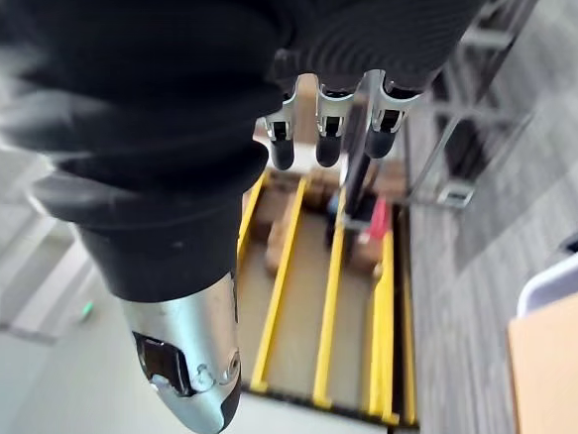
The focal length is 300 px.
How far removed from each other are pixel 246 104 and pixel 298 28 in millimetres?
15

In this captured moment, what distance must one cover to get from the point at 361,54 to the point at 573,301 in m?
0.372

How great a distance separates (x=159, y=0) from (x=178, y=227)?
1.66 inches

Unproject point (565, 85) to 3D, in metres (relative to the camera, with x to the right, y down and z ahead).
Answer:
(0.977, -0.464, 1.086)

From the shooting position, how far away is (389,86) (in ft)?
0.411

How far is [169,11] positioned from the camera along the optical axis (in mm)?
35

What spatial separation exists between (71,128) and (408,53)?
0.213 ft

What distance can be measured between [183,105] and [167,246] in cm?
3.6

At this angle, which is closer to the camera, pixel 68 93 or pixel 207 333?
pixel 68 93

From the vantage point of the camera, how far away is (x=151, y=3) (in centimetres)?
3.6

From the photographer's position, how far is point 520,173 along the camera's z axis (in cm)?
127.5

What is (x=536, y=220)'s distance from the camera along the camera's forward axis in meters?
1.128

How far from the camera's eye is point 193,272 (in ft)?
0.266

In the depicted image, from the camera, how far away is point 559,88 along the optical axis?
3.647 ft

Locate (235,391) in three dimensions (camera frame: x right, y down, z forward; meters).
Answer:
(-0.026, 0.086, 0.143)

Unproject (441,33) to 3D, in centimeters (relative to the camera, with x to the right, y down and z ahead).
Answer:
(2.9, -3.5, 5.9)

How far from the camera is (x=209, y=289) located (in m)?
0.092

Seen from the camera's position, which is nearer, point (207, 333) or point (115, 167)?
point (115, 167)

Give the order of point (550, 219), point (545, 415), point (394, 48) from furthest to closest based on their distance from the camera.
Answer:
point (550, 219)
point (545, 415)
point (394, 48)

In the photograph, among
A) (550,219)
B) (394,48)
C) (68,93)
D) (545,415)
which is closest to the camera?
(68,93)

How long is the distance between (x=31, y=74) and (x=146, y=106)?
14 millimetres

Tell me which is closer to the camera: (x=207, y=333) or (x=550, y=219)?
(x=207, y=333)

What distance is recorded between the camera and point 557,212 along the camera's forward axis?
1.039 m
